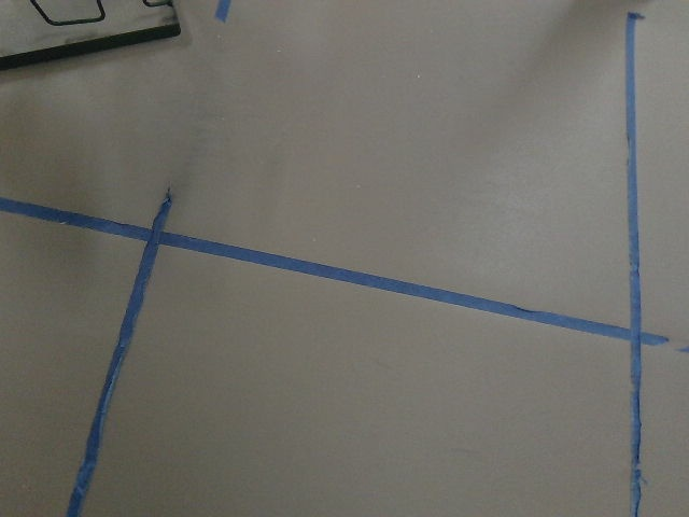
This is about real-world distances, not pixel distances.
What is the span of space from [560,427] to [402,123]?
0.283m

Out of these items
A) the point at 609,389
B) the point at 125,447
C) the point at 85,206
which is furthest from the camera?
the point at 609,389

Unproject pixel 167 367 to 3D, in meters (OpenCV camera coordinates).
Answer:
(-0.128, 0.076, 0.360)

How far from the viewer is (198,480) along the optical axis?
0.344m

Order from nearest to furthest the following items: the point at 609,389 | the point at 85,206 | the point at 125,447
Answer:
the point at 125,447, the point at 85,206, the point at 609,389

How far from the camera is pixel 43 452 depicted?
33.3cm

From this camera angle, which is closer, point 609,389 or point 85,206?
point 85,206

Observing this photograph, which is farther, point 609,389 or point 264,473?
point 609,389

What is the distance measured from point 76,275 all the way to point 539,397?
1.198 feet

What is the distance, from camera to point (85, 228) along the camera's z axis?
37.7 cm

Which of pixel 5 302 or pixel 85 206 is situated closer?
pixel 5 302

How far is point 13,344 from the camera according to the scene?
34.8 cm

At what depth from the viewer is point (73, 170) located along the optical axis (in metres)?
0.387

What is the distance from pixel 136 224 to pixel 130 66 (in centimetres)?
14.0

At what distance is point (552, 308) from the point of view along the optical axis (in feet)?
1.374

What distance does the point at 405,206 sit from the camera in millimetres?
423

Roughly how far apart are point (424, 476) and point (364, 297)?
0.139 metres

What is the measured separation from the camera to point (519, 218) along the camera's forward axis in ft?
1.433

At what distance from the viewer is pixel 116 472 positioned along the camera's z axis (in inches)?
13.27

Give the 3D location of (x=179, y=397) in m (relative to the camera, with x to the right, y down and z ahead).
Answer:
(-0.118, 0.097, 0.356)

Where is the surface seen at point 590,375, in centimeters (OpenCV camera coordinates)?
(20.0, 9.3, 40.8)

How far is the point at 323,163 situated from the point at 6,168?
24.3 centimetres

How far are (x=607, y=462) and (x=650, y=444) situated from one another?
0.042 metres
